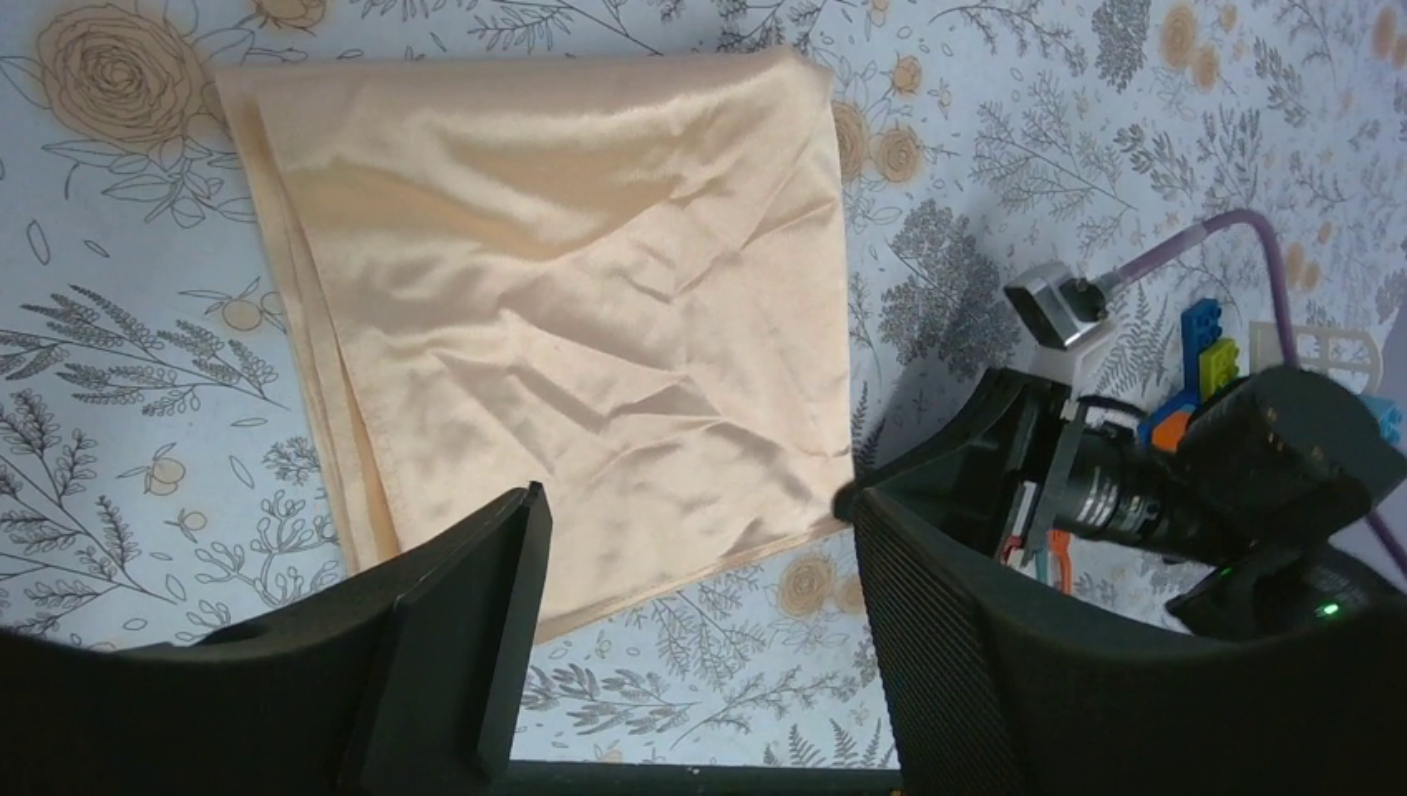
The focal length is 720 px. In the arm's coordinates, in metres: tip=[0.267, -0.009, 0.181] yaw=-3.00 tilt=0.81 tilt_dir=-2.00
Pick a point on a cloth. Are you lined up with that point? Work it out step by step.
Cloth: pixel (555, 224)
Spot straight below the gripper: (498, 371)
Offset right in the picture ≈ 0.026 m
Offset up in the picture ≈ 0.059 m
Picture right, in the arm's axes = (cos(yaw), sin(yaw)) = (cos(-3.00), sin(-3.00)) = (-0.990, -0.141)
Picture up, in the arm's axes = (-sin(yaw), cos(yaw)) = (0.141, -0.990)
Move = offset right × picture right + offset up × picture up = 0.026 × (-0.990, -0.141) + 0.059 × (0.141, -0.990) = (-0.017, -0.062) m
Goal = tip + move = (0.267, -0.009) + (-0.017, -0.062) = (0.250, -0.071) m
Distance to move = √((-0.017)² + (-0.062)²) = 0.064 m
Lined up (within 0.02 m)? 0.064 ≥ 0.02, so no
